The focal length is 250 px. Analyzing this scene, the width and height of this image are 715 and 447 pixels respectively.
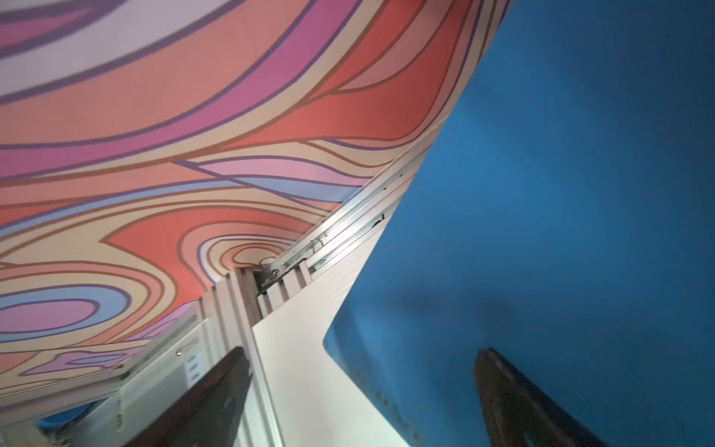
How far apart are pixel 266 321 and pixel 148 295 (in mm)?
138

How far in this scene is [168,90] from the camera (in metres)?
0.14

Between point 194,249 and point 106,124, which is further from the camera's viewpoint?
point 194,249

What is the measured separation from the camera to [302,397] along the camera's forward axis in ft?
0.86

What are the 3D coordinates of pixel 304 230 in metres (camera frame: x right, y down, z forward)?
(-0.074, 0.014, 0.342)

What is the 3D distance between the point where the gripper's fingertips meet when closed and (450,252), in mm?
60

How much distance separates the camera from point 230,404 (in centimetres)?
8.3

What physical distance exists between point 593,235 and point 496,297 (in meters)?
0.04

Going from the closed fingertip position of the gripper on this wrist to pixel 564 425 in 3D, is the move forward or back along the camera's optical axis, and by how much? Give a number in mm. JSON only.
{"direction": "back", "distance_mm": 35}

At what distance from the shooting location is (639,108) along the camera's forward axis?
0.316 feet

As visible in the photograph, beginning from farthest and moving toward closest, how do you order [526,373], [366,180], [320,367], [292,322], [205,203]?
[366,180] → [292,322] → [320,367] → [205,203] → [526,373]

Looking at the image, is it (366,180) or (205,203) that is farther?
(366,180)

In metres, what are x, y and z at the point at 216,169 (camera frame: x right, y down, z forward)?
(-0.115, -0.038, 0.203)

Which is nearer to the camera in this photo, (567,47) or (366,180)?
(567,47)

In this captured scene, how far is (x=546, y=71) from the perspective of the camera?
111mm

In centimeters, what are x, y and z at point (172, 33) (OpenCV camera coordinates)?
(-9.4, -8.9, 12.7)

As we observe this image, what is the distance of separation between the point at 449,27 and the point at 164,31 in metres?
0.19

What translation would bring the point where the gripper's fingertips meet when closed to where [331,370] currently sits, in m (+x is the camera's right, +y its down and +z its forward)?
(-0.027, 0.091, 0.155)

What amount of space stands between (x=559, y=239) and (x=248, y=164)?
21.3cm

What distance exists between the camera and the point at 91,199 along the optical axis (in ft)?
0.57

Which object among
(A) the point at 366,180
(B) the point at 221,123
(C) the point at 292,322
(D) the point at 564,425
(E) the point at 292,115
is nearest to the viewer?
(D) the point at 564,425

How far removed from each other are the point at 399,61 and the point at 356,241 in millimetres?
177

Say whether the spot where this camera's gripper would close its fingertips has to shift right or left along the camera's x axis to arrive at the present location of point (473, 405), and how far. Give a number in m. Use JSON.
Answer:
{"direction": "right", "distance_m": 0.048}

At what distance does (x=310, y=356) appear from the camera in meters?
0.26

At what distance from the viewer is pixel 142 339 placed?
0.37 meters

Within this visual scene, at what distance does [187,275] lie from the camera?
0.30 m
